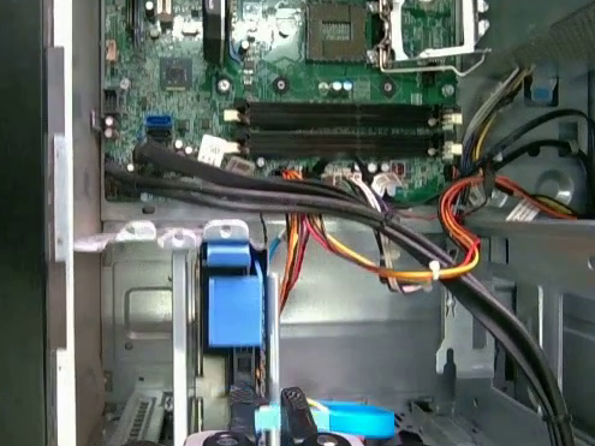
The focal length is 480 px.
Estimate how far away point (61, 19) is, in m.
0.169
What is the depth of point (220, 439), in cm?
11.4
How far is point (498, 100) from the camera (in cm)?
32.1
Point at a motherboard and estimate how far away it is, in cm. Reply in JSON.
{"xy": [247, 30], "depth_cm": 32.3}
